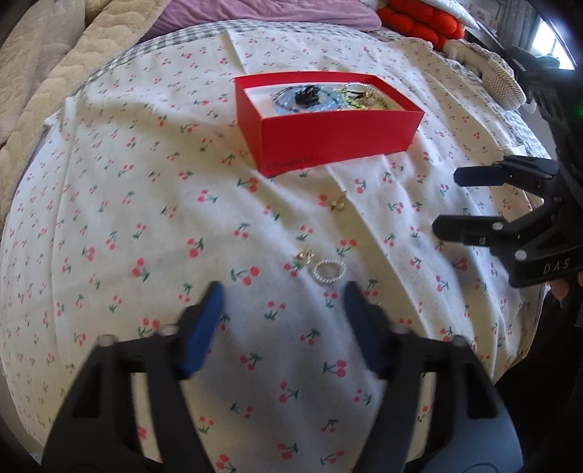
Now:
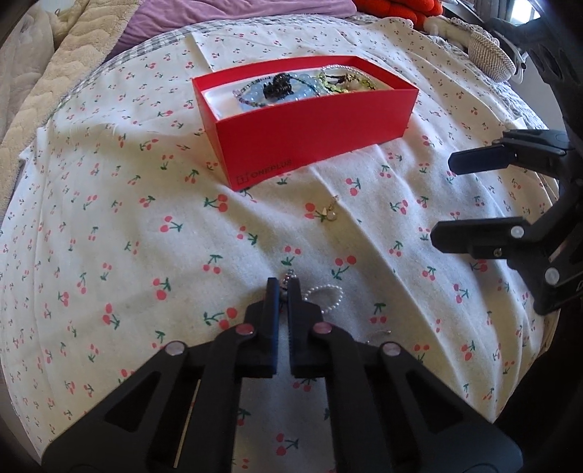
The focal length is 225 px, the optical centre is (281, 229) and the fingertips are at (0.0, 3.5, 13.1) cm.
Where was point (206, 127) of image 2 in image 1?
[239, 120]
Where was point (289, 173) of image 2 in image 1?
[309, 168]
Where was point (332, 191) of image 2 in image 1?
[343, 187]
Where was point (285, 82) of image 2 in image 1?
[314, 93]
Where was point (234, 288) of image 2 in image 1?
[258, 251]
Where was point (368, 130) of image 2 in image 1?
[378, 142]
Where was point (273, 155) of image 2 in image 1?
[299, 152]
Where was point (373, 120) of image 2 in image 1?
[383, 134]
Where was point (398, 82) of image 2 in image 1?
[408, 103]
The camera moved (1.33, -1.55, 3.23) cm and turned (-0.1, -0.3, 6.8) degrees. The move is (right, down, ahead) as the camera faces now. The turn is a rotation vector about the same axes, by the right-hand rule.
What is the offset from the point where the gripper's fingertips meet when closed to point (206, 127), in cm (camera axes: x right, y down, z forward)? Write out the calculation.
Same point in image 1: (239, 120)
Lens distortion: too large to triangulate
Estimated depth ≈ 16.3 cm
Right of the camera ≈ -6.2 cm
Down from the camera ≈ -8.4 cm
From the fingertips = (right, down, depth) - fingertips = (-6.2, -8.4, 16.3) - (0.0, 3.5, 13.1) = (-6.2, -11.9, 3.2) cm
Would the fingertips close on that exact spot? no
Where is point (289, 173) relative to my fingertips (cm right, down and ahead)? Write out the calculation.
Same point in image 1: (309, 168)
Lens distortion: small
Without the rotation = (309, 168) rotated by (0.1, 0.3, -6.8) degrees = (303, 165)
Disparity in x = 303 - 289 = 14 px
Pixels from centre = 303 - 281 = 22 px
Depth = (focal length · move right - pixels from centre · move ahead) / disparity = (225 · 1.33 - 22 · 3.23) / 14 = (299.25 - 71.06) / 14 = 228.19 / 14 = 16.3 cm
Right of the camera = (x - centre x) · depth / focal length = (289 - 281) · 16.3 / 225 = 0.6 cm
Down from the camera = (y - centre y) · depth / focal length = (173 - 229) · 16.3 / 225 = -4.1 cm
From the fingertips = (right, down, depth) - fingertips = (0.6, -4.1, 16.3) - (0.0, 3.5, 13.1) = (0.6, -7.6, 3.2) cm
Would the fingertips close on that exact spot? no
